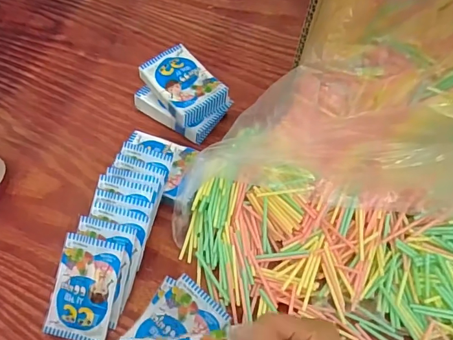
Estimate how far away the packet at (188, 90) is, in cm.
55.1
